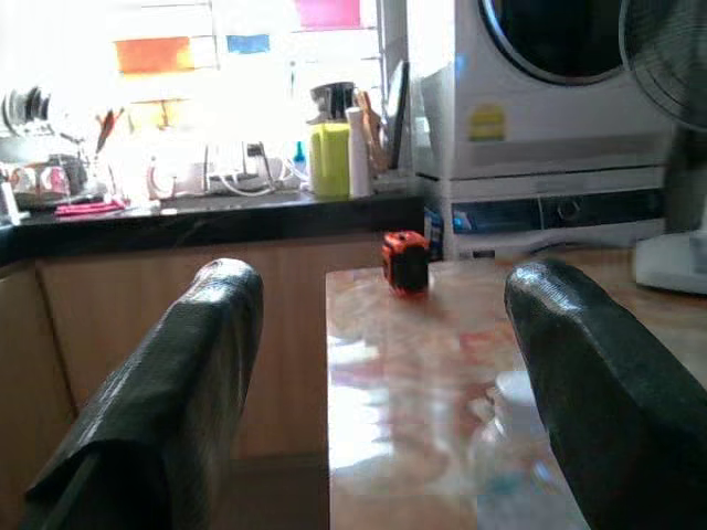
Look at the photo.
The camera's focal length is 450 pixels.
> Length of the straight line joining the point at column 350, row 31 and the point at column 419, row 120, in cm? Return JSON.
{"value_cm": 41.7}
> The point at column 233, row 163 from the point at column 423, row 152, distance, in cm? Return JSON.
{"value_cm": 62.0}
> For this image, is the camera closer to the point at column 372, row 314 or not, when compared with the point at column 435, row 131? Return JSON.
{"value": true}
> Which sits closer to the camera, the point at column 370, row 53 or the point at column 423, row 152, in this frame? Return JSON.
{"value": "point at column 423, row 152"}
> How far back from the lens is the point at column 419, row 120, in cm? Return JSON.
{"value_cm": 113.5}
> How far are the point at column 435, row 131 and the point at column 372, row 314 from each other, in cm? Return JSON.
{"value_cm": 57.4}
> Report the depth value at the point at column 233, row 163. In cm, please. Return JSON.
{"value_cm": 140.3}
